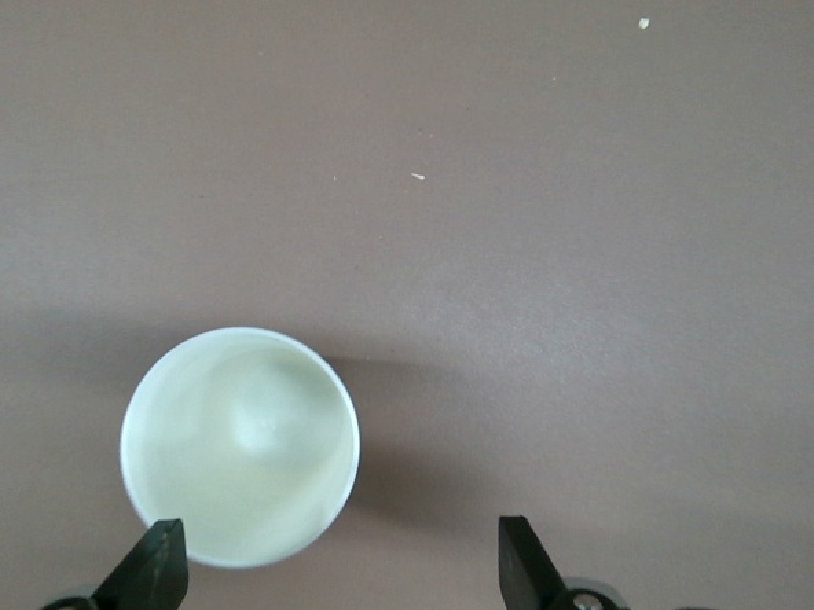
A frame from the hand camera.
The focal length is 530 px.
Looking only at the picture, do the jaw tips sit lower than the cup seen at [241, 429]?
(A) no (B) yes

(B) yes

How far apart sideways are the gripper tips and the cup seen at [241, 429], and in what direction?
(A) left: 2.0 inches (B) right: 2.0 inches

(A) left: 2.0 inches

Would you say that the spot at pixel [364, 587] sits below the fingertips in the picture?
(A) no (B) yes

(B) yes

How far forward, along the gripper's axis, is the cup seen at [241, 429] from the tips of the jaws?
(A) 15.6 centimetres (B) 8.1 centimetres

(B) 8.1 centimetres

